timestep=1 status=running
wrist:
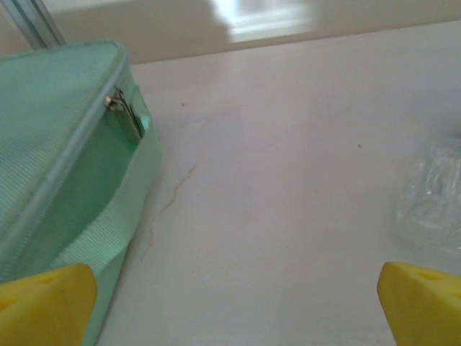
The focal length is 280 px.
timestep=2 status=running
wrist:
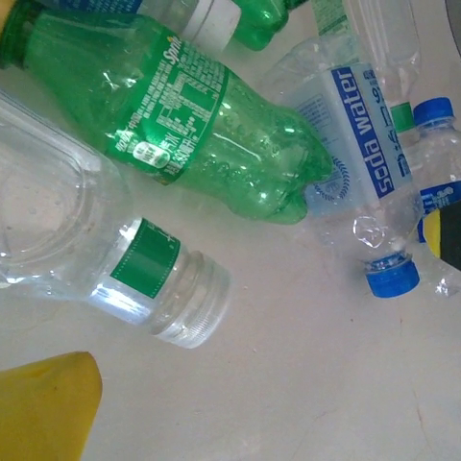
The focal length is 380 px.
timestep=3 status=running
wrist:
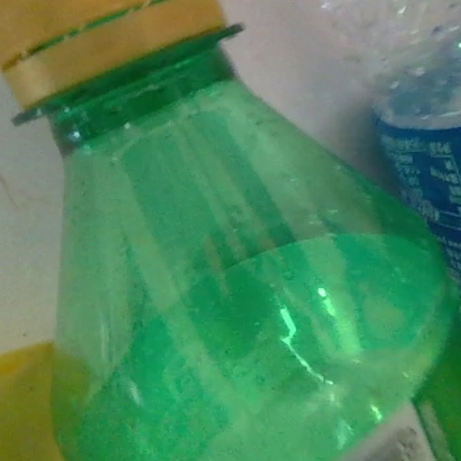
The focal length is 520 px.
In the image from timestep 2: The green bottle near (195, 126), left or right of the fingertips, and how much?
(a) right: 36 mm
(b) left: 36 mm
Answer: (b)
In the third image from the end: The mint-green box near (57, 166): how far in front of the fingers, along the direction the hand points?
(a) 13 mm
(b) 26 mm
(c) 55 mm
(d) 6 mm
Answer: (c)
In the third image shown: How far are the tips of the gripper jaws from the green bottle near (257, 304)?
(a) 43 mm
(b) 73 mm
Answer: (a)
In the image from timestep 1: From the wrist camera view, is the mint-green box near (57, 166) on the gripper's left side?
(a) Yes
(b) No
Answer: (a)
